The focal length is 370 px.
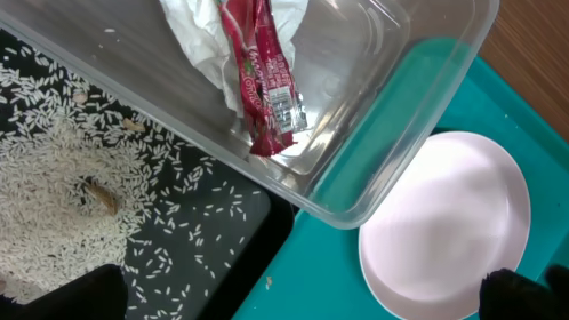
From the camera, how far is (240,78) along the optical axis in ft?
0.800

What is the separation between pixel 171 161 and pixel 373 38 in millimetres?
194

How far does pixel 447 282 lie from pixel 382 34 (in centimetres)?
25.2

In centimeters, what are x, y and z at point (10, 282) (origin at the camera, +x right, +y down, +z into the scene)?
(-19.7, 8.9, 27.9)

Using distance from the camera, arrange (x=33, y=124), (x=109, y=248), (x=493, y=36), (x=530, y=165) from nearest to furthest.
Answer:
1. (x=33, y=124)
2. (x=109, y=248)
3. (x=493, y=36)
4. (x=530, y=165)

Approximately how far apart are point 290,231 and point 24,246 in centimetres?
19.8

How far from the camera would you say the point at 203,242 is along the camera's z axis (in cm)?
30.8

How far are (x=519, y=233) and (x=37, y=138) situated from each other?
1.425 ft

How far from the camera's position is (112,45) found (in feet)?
0.888

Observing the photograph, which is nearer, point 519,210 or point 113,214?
point 113,214

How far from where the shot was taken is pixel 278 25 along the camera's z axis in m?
0.270

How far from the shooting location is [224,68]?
25.4 centimetres

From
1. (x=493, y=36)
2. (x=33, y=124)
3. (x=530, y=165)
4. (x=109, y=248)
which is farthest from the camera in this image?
(x=530, y=165)

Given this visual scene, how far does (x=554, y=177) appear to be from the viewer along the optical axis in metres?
0.384

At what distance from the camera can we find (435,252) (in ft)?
1.163

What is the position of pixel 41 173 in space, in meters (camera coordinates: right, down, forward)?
(-0.172, 0.009, 0.273)

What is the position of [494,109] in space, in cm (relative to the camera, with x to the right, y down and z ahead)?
(20.8, -5.0, 35.5)

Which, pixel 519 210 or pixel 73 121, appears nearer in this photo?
pixel 73 121

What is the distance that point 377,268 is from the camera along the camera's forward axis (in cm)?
34.7

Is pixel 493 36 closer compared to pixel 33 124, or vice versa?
pixel 33 124

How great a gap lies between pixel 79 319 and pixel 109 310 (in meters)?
0.011

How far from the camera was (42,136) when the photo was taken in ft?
0.884

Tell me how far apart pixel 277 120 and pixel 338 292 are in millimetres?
175
